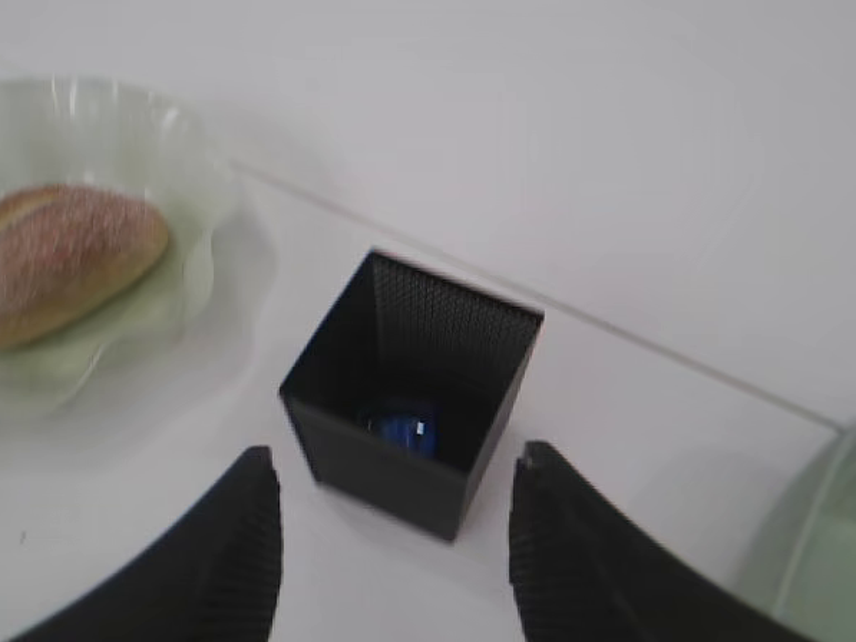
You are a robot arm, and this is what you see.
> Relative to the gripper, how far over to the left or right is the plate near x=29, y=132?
I'd say 20.4 cm left.
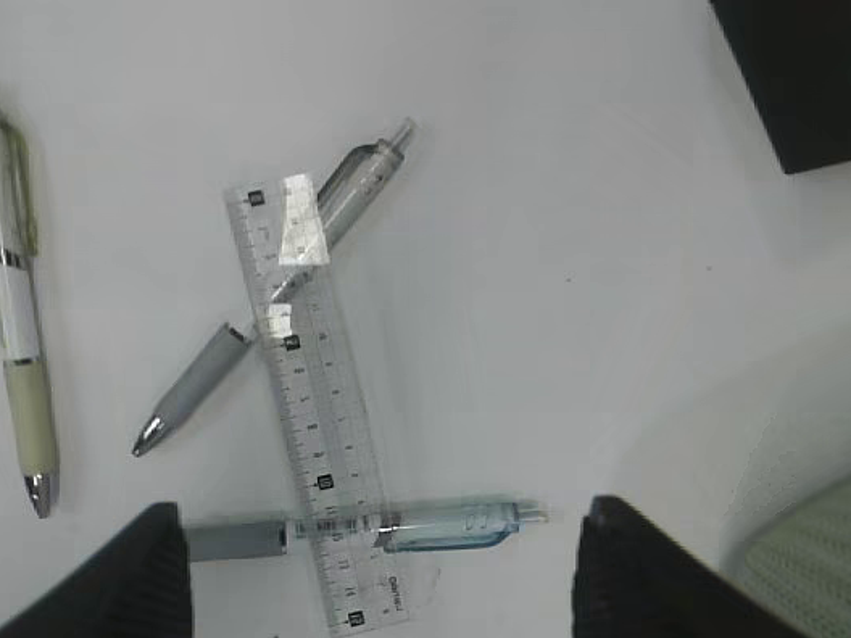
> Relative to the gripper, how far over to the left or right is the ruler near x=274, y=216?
I'd say 3.3 cm left.
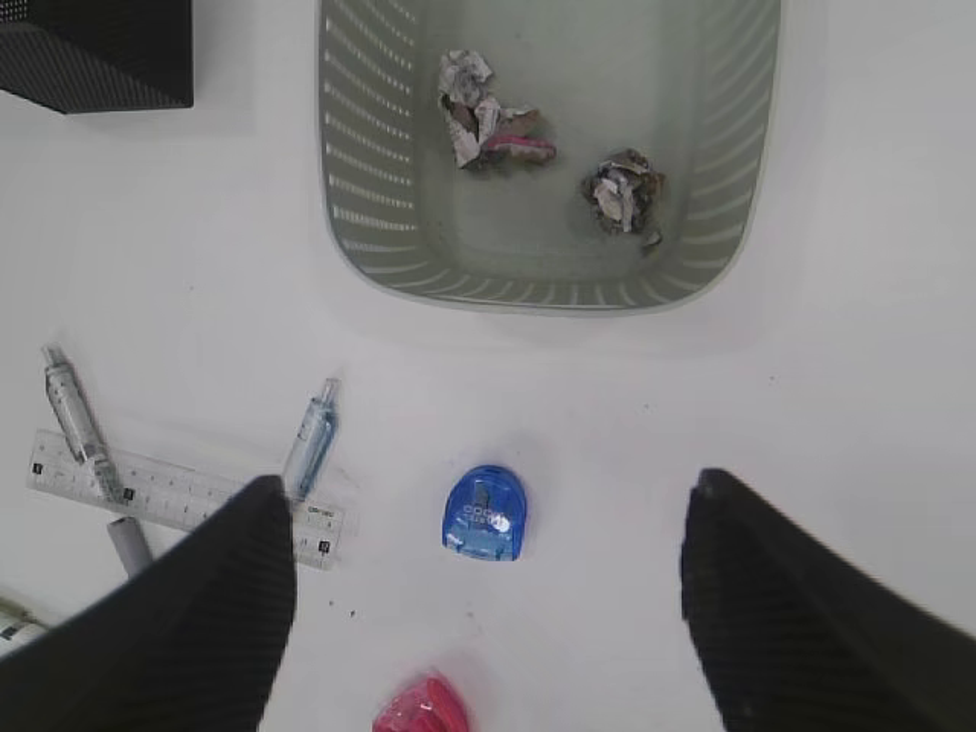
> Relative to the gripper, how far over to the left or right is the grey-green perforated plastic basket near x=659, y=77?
I'd say 8.3 cm right.
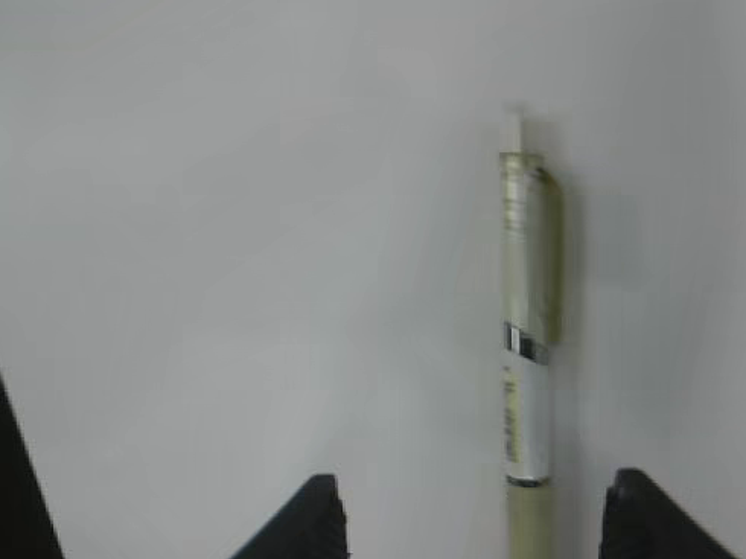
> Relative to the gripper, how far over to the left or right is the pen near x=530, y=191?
I'd say 1.7 cm right.
